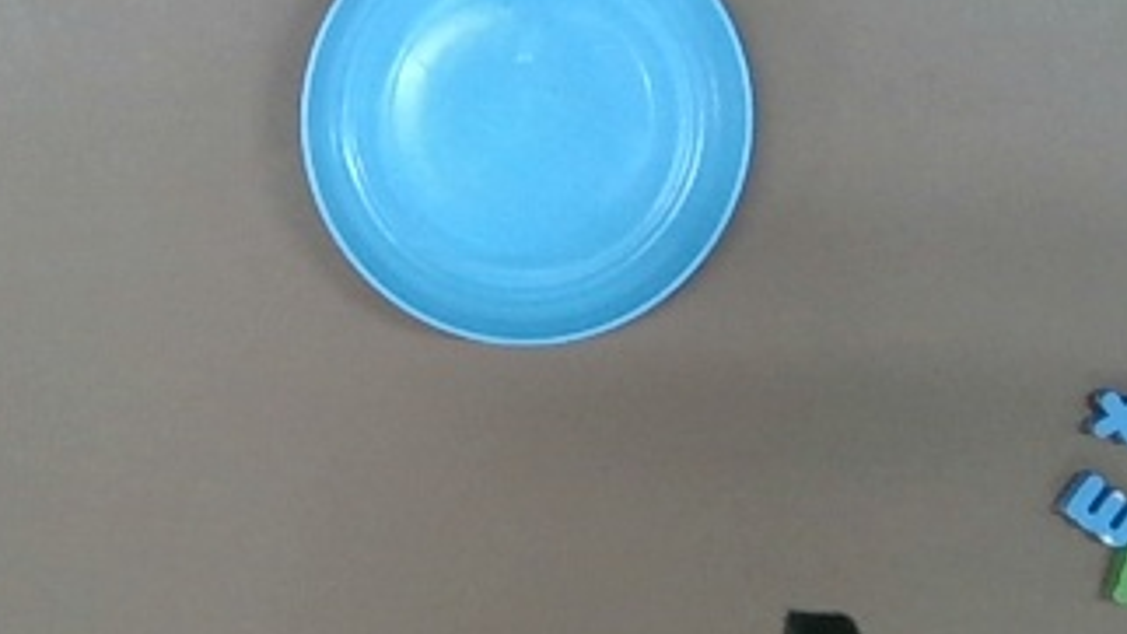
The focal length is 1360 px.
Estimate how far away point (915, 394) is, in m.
0.644
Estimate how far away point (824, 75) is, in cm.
62.9
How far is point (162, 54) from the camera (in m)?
0.616
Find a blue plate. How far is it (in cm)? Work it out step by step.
Pixel: (526, 120)
Edges: (299, 119), (754, 119)
Apparent size = 754 - 299 = 455 px
Real size: about 20.1 cm
Distance from the camera = focal length * real size / apparent size = 1360 * 20.1 / 455 = 60.1 cm
